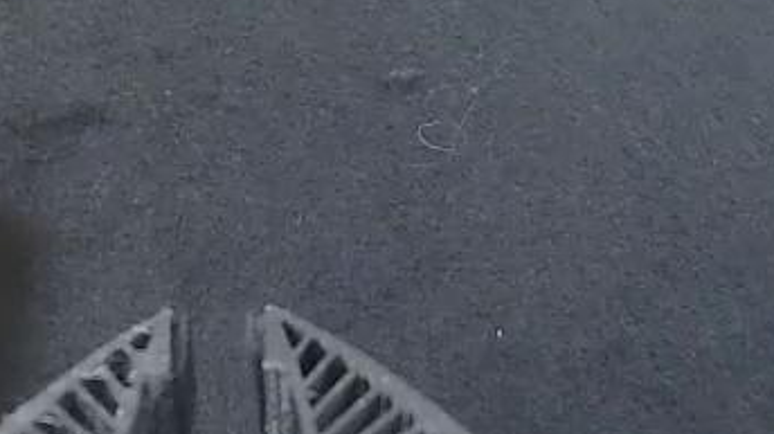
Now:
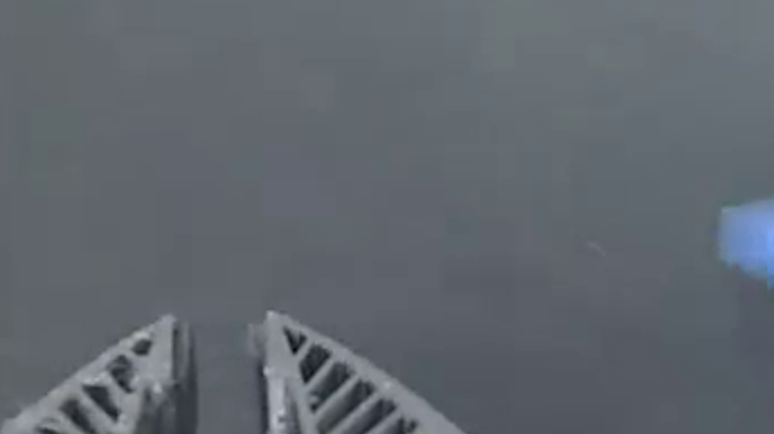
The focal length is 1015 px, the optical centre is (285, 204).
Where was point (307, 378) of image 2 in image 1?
on the gripper
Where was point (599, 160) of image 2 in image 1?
out of view
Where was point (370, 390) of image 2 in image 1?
on the gripper
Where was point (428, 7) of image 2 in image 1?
out of view
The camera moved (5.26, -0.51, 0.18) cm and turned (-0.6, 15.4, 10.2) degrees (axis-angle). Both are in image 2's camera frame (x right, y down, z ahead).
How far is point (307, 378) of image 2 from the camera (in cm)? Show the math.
Same point in image 1: it moves with the camera, so can't triangulate
Depth by eye: about 12.3 cm
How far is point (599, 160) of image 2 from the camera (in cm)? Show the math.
Same point in image 1: out of view, so can't triangulate
Depth by eye: about 31.4 cm
